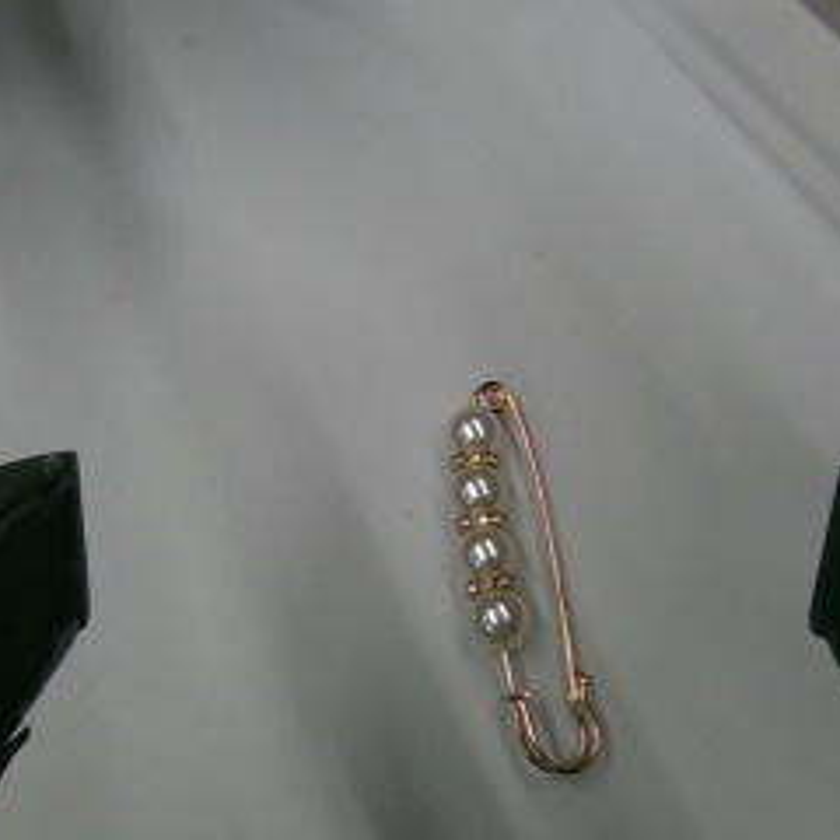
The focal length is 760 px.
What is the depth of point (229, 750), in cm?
14.3
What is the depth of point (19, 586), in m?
0.063
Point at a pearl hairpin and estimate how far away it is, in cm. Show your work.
Position in the image: (491, 554)
Edge pixels: (473, 397), (559, 772)
Apparent span = √((559 - 473)² + (772 - 397)²) = 385 px
Physical span ≈ 7.5 cm
Distance = focal length · physical span / apparent span = 760 · 7.5 / 385 = 14.8 cm
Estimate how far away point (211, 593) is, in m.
0.155
